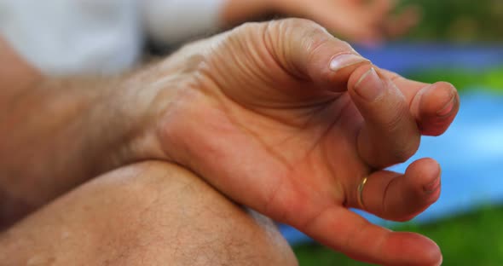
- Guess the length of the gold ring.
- 1.9 cm
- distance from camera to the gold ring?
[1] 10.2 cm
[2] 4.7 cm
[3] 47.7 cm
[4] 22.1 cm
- [3] 47.7 cm
